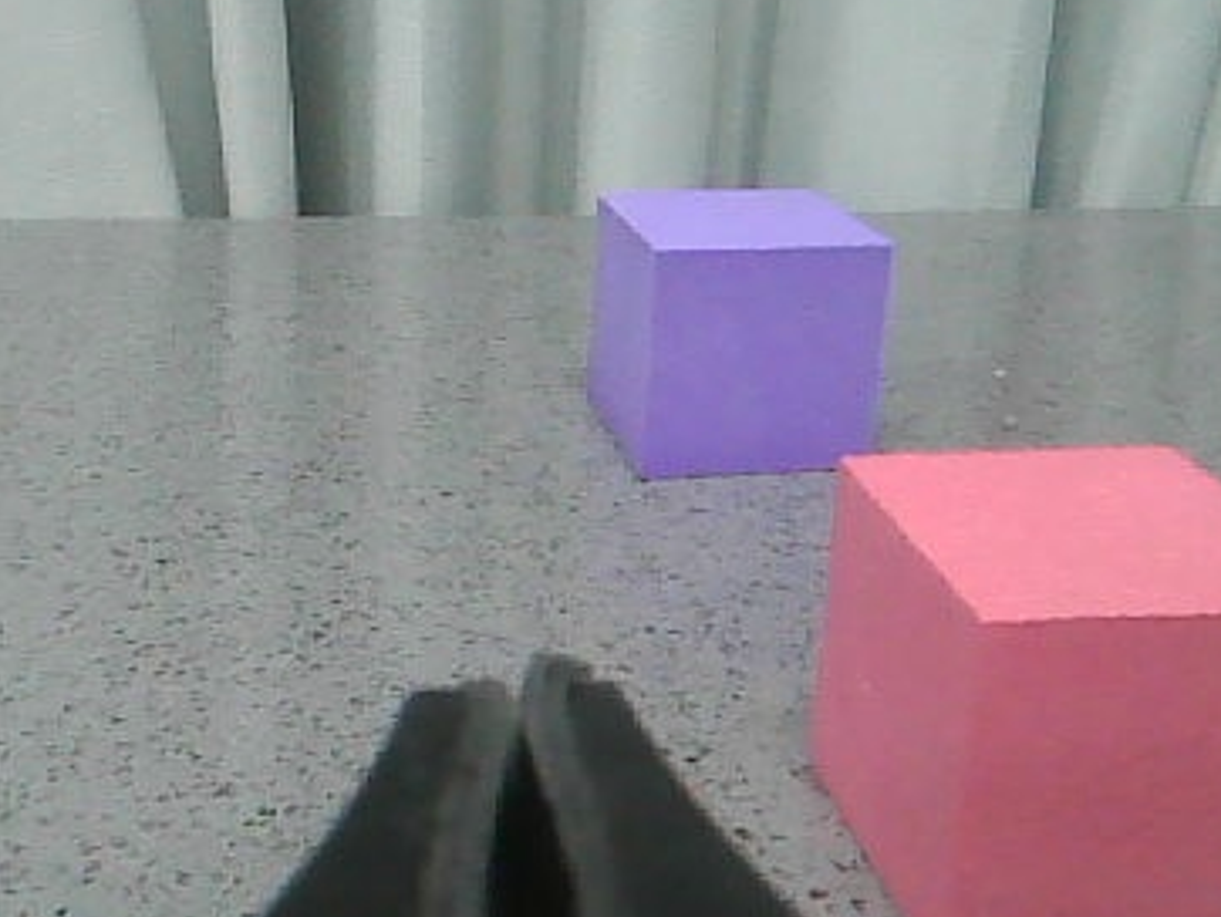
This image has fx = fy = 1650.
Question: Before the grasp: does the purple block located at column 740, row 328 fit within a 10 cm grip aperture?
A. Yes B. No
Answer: A.

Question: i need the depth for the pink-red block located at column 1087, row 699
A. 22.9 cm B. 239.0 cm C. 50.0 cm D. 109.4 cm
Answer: A.

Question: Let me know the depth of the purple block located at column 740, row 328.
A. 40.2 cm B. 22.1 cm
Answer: A.

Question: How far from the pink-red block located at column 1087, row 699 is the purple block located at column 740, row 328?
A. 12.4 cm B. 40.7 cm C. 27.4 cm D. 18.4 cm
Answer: D.

